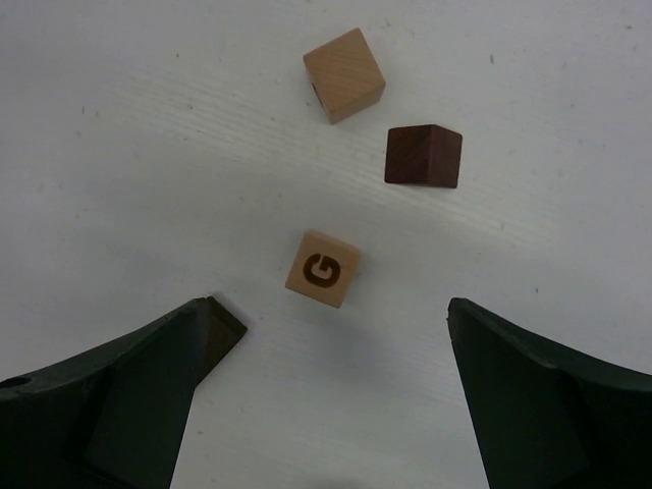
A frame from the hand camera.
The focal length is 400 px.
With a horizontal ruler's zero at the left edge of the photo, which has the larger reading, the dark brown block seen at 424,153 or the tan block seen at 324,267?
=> the dark brown block
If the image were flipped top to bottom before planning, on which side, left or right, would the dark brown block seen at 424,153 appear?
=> right
